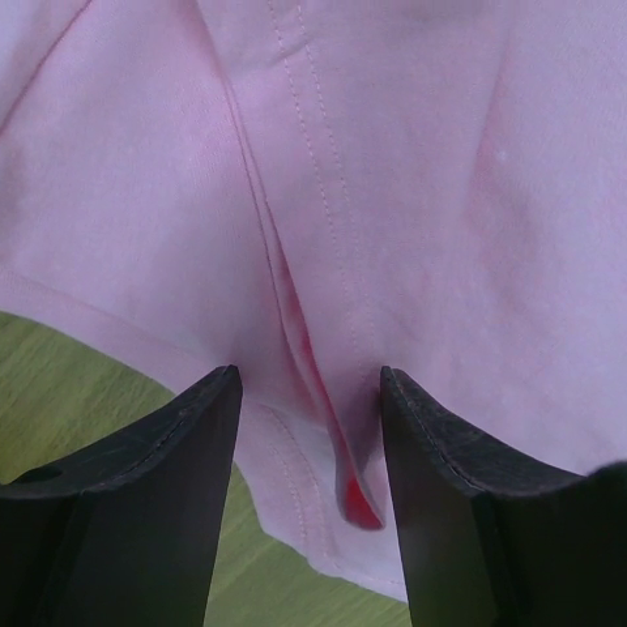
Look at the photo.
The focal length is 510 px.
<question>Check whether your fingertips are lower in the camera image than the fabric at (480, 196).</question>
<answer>yes</answer>
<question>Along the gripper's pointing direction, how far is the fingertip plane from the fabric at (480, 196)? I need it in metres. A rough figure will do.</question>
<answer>approximately 0.04 m</answer>
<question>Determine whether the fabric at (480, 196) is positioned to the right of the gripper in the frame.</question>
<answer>yes</answer>
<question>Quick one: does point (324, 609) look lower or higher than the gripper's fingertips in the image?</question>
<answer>lower</answer>
